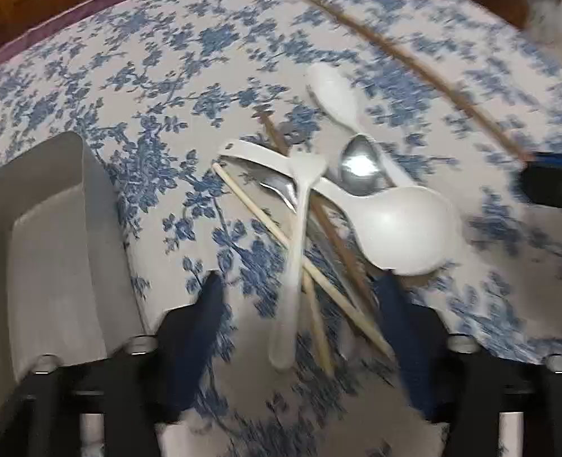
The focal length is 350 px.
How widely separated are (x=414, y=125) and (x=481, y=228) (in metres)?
0.100

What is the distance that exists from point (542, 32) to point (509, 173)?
160.4 centimetres

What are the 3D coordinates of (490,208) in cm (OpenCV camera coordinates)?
(14.4, -1.0, 20.7)

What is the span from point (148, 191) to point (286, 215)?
0.106 meters

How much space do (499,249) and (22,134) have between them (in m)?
0.470

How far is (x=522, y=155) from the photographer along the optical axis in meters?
0.225

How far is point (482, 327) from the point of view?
6.70 inches

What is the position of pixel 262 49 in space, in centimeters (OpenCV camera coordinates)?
(-2.1, -18.3, 32.3)

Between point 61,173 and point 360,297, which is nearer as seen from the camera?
point 360,297

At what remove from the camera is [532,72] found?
0.911ft

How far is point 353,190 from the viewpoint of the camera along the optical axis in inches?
8.71

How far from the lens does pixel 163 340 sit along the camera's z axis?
0.281ft

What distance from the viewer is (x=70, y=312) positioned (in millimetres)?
198

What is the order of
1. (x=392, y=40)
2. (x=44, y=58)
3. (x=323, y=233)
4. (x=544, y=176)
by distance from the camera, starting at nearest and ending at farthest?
1. (x=544, y=176)
2. (x=323, y=233)
3. (x=392, y=40)
4. (x=44, y=58)

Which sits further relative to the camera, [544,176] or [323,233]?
[323,233]

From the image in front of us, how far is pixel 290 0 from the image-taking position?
1.258ft

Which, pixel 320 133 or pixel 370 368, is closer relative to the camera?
pixel 370 368

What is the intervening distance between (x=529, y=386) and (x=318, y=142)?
0.218m

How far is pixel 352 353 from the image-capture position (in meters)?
0.175

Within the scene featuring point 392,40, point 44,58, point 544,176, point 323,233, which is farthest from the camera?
point 44,58

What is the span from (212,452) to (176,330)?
11.2 cm

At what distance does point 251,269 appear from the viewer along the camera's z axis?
0.206 metres

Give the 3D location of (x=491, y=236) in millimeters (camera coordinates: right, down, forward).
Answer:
(137, 8, 197)
